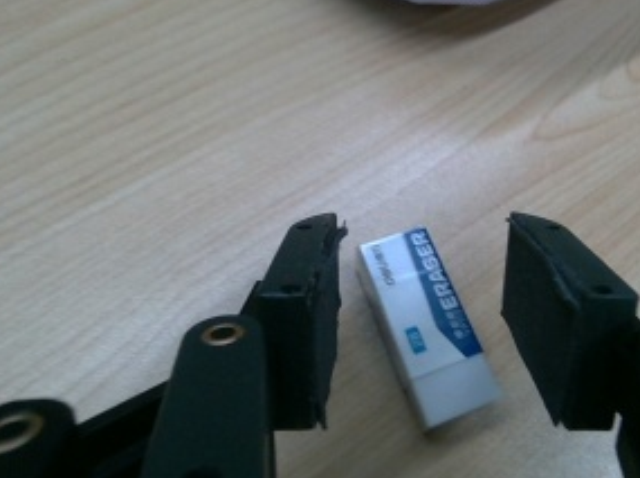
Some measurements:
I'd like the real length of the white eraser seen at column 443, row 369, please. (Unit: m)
About 0.042 m.
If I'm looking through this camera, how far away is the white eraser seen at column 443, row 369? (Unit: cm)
About 10.3 cm.
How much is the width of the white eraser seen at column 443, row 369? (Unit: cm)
About 1.8 cm.
